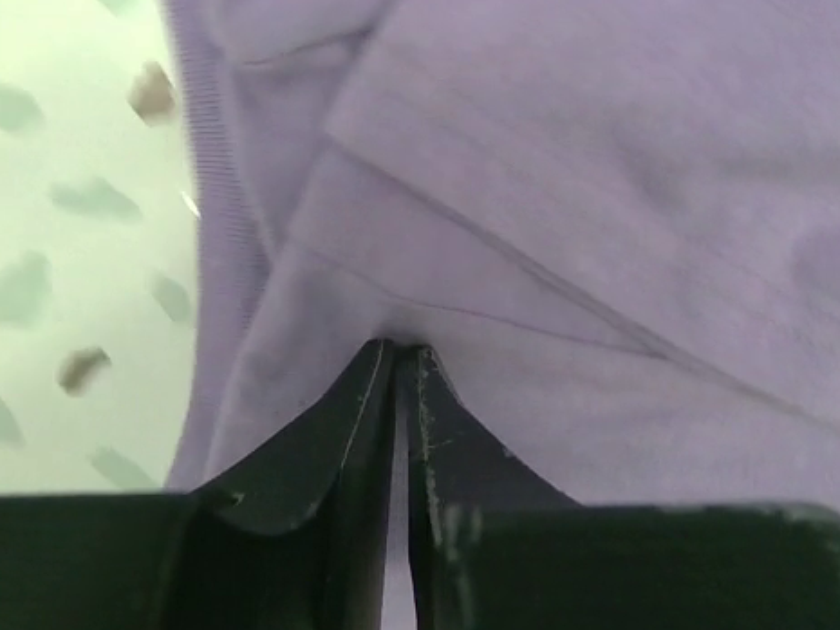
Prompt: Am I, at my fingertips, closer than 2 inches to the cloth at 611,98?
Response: no

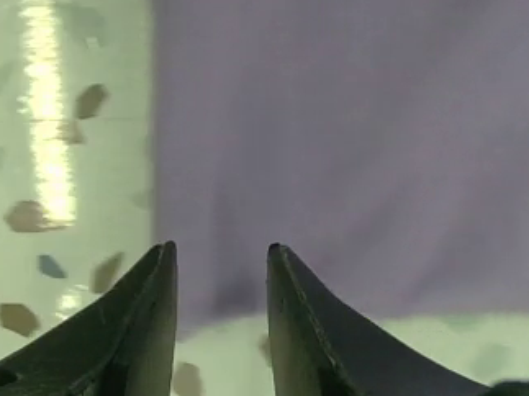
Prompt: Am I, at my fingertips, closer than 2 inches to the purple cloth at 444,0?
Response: no

